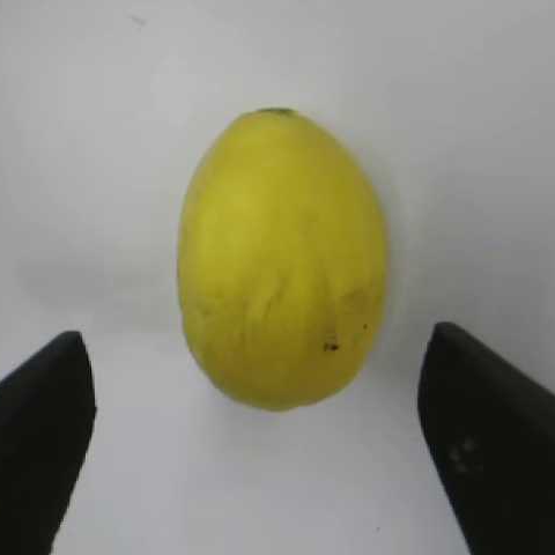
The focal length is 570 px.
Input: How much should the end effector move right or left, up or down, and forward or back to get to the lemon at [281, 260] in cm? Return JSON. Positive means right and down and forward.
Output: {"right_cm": 1, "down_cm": -2, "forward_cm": 1}
